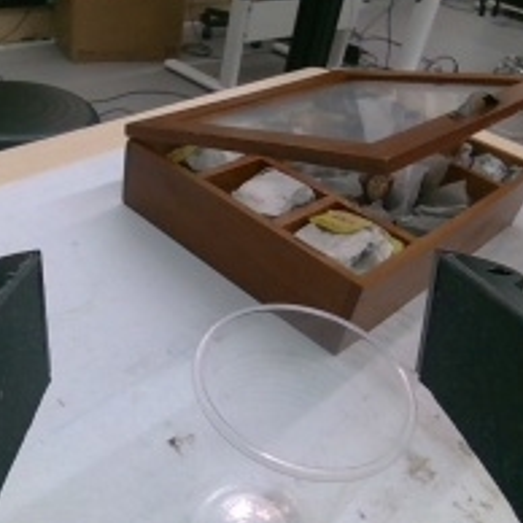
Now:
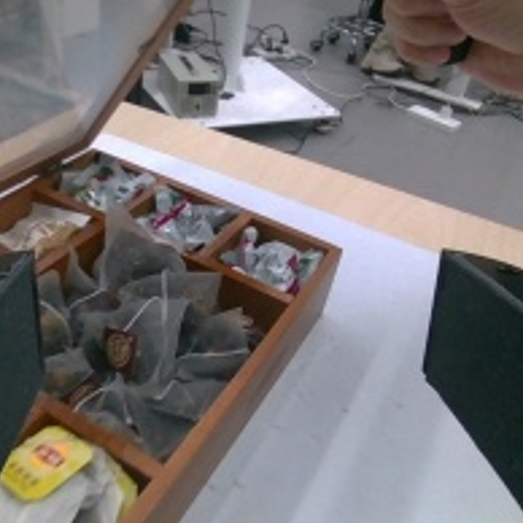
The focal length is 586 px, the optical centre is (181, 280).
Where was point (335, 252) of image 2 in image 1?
out of view
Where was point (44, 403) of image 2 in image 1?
[336, 196]
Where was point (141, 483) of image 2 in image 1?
[405, 243]
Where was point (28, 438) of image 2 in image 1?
[326, 211]
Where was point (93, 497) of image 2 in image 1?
[372, 245]
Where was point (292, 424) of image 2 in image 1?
hidden
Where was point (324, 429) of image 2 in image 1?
hidden
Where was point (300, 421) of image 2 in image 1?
hidden
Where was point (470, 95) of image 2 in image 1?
out of view
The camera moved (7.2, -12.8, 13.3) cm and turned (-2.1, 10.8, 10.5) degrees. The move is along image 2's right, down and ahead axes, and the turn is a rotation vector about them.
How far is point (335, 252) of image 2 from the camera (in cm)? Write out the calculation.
Match in image 1: out of view, so can't triangulate
Estimated depth ~ 35.2 cm
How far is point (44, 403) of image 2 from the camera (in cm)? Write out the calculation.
Match in image 1: (336, 196)
Lens distortion: small
Without the rotation = (336, 196) rotated by (2.1, -10.8, -10.5) degrees = (204, 160)
Disparity in y = 160 - 403 = -243 px
Pixels from centre = 160 - 280 = -120 px
Depth = (focal length * move down - pixels from centre * move ahead) / disparity = (586 * (-12.8) - (-120) * 13.3) / (-243) = (-7500.8 - (-1596)) / (-243) = -5904.8 / (-243) = 24.3 cm
